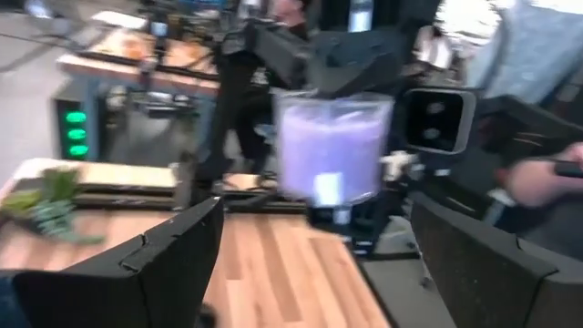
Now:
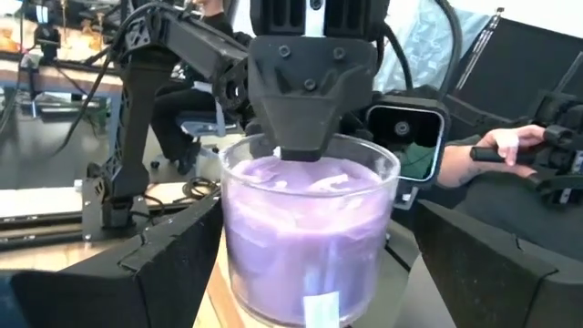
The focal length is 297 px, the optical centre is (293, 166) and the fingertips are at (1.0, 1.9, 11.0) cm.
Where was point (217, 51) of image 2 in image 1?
[293, 53]
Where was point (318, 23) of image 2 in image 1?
[366, 21]
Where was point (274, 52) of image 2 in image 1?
[328, 42]
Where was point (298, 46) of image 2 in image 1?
[346, 37]
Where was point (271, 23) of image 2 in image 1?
[330, 23]
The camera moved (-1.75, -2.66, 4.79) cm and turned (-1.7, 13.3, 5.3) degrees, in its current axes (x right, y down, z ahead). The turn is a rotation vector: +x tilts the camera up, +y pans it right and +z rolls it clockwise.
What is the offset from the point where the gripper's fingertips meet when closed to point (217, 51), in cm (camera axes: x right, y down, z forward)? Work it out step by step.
Same point in image 1: (293, 53)
Lens distortion: small
Corrected for the turn = (293, 53) rotated by (1.7, -13.3, -5.3) degrees = (211, 43)
Disparity in y = 43 - 51 = -8 px, too small to triangulate
Depth: about 31.1 cm
Right of the camera: about -8.0 cm
Down from the camera: about -12.2 cm
Offset = (right, down, depth) - fingertips = (-8.0, -12.2, 31.1) - (1.0, 1.9, 11.0) = (-9.0, -14.1, 20.1) cm
Between the fingers? no
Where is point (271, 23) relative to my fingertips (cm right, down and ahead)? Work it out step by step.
Same point in image 1: (330, 23)
Lens distortion: small, but the shift is too small to rely on once the turn is undone
Depth: about 14.5 cm
Right of the camera = (x - centre x) * depth / focal length = (271 - 293) * 14.5 / 297 = -1.1 cm
Down from the camera = (y - centre y) * depth / focal length = (23 - 166) * 14.5 / 297 = -7.0 cm
Offset = (right, down, depth) - fingertips = (-1.1, -7.0, 14.5) - (1.0, 1.9, 11.0) = (-2.1, -8.9, 3.5) cm
Between the fingers? no
